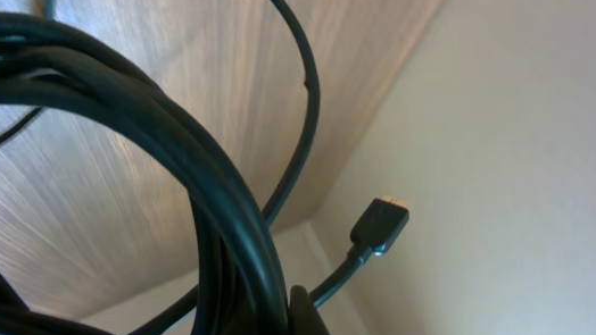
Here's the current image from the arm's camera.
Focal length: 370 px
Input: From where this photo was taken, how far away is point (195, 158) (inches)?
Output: 3 in.
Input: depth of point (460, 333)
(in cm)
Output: 61 cm.
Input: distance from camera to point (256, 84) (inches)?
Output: 15 in.
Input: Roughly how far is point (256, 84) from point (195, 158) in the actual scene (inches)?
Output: 13 in.
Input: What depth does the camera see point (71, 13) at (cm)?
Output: 23 cm.
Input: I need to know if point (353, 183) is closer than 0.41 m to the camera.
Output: No.
